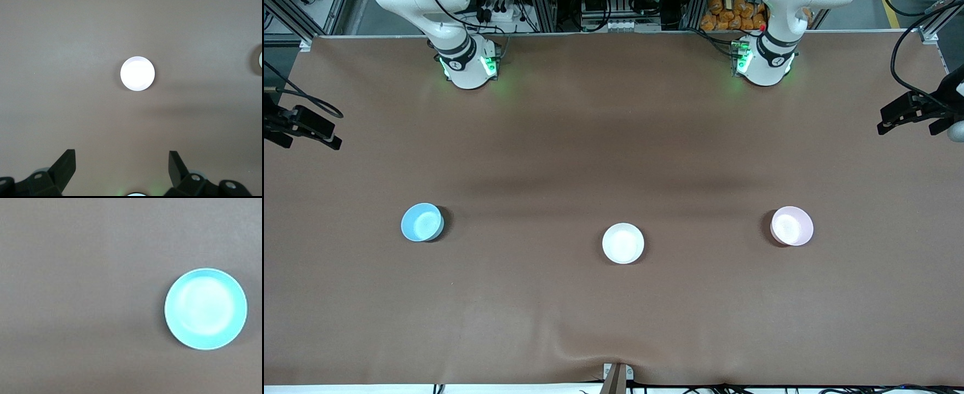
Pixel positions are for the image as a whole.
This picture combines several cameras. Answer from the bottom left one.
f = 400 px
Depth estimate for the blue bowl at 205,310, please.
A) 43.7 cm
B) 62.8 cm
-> B
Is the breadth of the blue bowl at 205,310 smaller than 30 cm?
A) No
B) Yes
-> B
